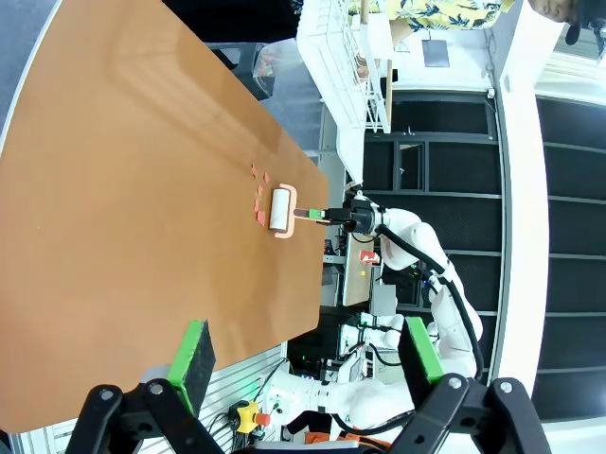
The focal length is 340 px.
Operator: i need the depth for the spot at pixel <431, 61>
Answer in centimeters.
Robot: 301.8 cm
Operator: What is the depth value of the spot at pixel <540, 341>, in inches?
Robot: 99.0 in
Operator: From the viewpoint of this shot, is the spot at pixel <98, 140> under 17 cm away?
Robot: no
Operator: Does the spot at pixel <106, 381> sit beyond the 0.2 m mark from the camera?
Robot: yes
